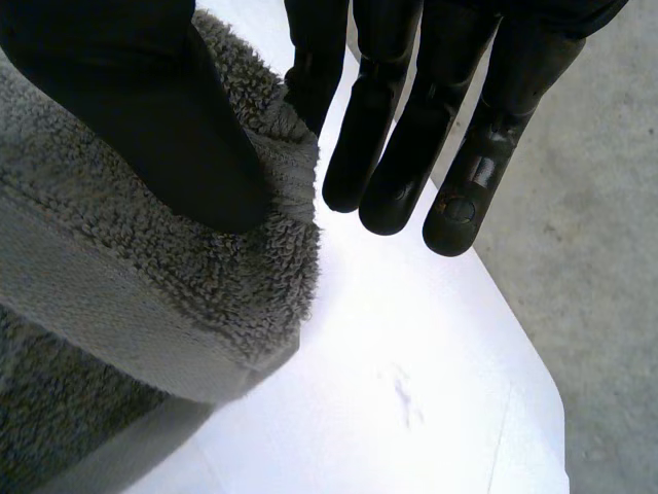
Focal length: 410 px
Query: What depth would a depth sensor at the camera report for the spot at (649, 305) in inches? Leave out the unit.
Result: 21.2
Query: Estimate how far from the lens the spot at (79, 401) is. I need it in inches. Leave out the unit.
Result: 6.0
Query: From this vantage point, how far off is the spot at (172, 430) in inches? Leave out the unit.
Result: 6.7
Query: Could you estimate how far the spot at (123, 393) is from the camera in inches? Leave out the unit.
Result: 6.4
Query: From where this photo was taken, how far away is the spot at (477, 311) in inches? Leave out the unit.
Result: 20.0
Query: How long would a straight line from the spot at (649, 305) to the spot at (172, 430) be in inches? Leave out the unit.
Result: 24.5
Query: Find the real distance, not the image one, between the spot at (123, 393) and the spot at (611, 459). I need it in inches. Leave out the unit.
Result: 28.7
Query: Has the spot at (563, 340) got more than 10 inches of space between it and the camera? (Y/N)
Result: Y
